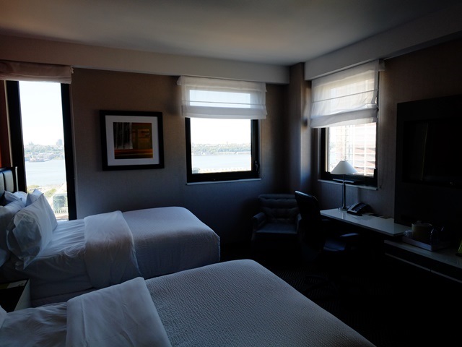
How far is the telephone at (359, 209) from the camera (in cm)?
378.7
